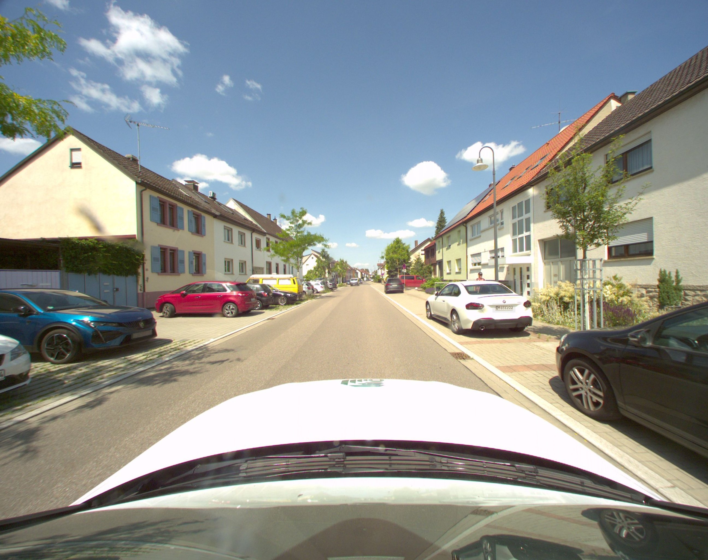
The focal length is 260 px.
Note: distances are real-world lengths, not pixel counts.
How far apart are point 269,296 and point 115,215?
9314 millimetres

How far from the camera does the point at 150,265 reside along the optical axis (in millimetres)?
15198

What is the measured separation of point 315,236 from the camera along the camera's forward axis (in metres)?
22.4

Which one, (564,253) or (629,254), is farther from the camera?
(564,253)

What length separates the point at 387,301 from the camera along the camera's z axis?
18.2 meters

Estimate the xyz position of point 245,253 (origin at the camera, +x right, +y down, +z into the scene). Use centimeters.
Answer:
(-1174, -258, 2736)

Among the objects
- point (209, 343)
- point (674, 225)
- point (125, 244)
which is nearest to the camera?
point (209, 343)

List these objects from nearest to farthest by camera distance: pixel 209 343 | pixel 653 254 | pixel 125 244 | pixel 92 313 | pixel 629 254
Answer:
pixel 92 313
pixel 209 343
pixel 653 254
pixel 629 254
pixel 125 244

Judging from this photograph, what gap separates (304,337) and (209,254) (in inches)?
702

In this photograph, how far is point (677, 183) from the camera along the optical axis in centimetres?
823

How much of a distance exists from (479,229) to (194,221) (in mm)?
23732

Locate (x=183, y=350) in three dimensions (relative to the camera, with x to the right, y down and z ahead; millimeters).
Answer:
(-4179, 1689, 6297)

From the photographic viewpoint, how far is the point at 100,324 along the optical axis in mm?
5544

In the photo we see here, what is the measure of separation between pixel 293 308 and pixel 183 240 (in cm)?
950

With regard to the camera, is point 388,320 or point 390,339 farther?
point 388,320

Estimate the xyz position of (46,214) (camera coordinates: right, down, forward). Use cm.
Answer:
(-1734, -348, 1468)

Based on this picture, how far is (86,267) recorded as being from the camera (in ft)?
38.6

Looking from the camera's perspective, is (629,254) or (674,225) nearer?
(674,225)

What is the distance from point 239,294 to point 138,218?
27.0 ft

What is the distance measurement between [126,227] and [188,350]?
1248cm

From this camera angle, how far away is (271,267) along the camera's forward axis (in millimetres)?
34645

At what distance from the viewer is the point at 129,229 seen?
564 inches

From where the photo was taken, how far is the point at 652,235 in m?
8.97
